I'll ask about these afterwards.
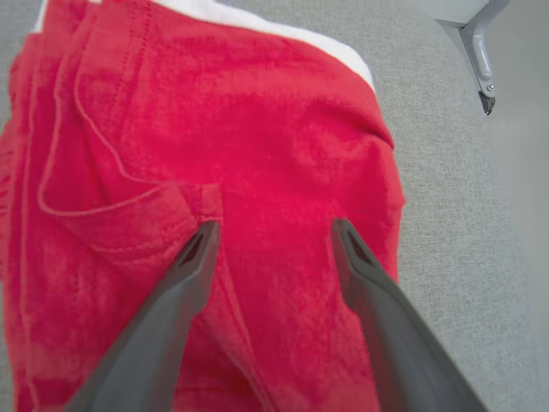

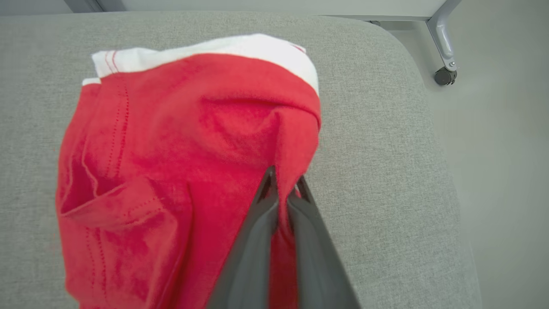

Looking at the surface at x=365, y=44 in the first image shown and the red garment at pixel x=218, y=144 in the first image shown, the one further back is the surface at x=365, y=44 in the first image shown.
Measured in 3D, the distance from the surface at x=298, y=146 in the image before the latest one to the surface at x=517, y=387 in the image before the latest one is 200mm.
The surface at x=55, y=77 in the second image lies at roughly 153mm from the camera.
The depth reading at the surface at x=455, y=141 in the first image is 199mm.
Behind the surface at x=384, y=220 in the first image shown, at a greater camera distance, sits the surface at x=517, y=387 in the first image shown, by 39mm.
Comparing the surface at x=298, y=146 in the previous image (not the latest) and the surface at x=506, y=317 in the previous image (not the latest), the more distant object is the surface at x=506, y=317 in the previous image (not the latest).
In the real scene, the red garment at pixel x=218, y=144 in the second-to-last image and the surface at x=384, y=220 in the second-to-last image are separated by 82mm, point to point.
